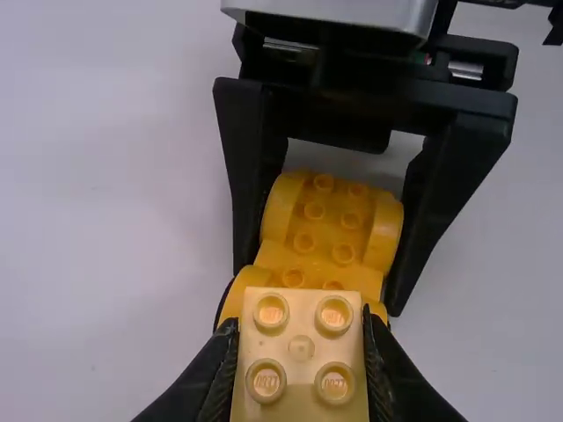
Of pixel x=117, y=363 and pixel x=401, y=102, pixel x=117, y=363 is lower.
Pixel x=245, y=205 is 1.4 in above the table.
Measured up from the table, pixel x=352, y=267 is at 1.0 in.
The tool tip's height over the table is 1.9 in.
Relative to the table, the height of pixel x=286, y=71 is 2.7 in.
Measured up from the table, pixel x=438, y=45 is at 3.2 in.
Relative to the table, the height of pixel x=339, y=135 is 1.3 in.
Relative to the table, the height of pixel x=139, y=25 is 0.0 in.
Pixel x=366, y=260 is 1.0 in above the table.
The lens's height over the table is 5.8 in.
